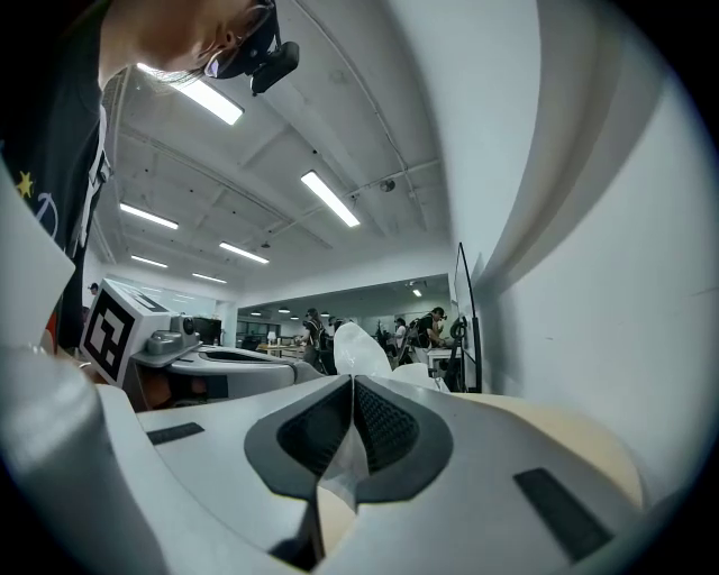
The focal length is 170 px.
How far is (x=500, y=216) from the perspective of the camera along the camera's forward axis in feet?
1.939

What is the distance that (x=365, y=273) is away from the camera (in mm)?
3771

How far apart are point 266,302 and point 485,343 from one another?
5.689 metres

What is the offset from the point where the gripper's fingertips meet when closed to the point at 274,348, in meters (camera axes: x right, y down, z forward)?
(-1.853, 1.271, 3.413)

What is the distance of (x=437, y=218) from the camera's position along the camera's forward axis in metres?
2.887

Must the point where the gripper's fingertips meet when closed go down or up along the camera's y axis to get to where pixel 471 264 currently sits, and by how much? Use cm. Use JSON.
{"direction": "up", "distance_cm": 31.0}

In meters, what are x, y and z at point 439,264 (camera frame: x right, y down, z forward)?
(1.597, -0.498, 3.066)

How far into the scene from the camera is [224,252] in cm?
448.9

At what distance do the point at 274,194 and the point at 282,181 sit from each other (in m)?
0.358

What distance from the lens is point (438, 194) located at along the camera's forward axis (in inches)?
91.02

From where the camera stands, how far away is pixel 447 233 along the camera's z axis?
10.102ft

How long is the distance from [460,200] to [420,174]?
0.994m

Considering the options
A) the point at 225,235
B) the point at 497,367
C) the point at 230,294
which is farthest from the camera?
the point at 230,294

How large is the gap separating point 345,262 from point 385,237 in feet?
3.695

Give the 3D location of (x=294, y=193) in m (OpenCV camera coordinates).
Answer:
(-1.087, -1.694, 2.649)

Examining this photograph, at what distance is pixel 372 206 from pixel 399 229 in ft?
3.495

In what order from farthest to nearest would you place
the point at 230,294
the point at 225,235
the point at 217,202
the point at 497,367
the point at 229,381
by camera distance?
the point at 230,294 > the point at 225,235 > the point at 217,202 > the point at 497,367 > the point at 229,381

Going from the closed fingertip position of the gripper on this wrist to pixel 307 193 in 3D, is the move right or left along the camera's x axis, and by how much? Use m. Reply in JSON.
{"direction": "left", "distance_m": 0.862}

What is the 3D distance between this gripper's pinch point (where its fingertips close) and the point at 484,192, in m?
1.070

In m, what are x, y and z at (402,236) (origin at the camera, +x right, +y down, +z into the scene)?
(0.993, -1.170, 3.525)

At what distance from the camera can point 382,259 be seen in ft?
11.967

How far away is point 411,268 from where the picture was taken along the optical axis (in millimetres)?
3312

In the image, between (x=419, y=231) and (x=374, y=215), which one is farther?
(x=419, y=231)

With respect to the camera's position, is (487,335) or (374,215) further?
(374,215)

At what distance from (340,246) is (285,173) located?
2.226 meters

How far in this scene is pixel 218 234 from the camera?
11.887ft

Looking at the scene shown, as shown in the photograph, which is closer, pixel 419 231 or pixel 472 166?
pixel 472 166
